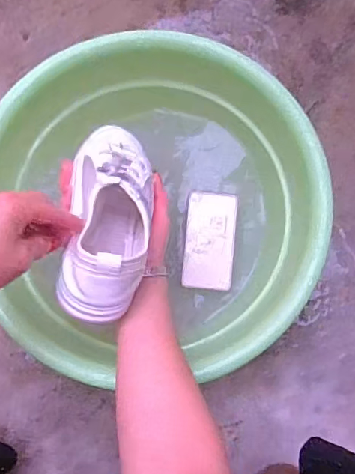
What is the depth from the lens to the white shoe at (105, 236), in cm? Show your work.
Edge pixels: (122, 127), (94, 324)
True span parallel to the image plane ≈ 18.8 cm
Apparent span = √((122 - 94)² + (324 - 127)²) = 199 px
Focal length ≈ 470 px
Depth = focal length × true span / apparent span = 470 × 18.8 / 199 = 44.4 cm
